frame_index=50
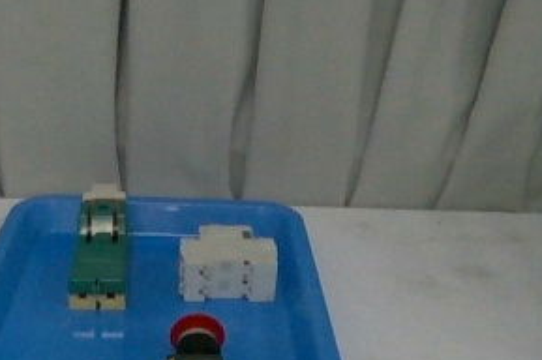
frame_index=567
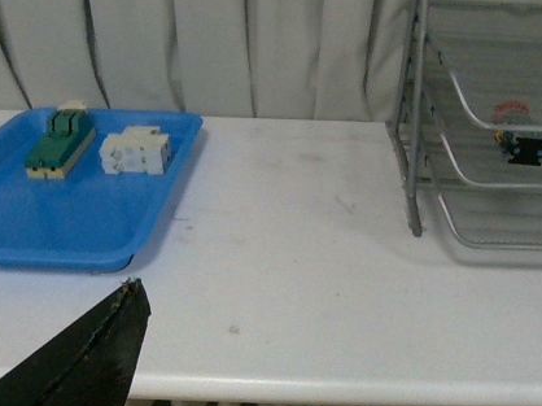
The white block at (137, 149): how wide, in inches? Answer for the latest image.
3.2
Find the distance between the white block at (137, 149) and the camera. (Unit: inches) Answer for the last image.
24.4
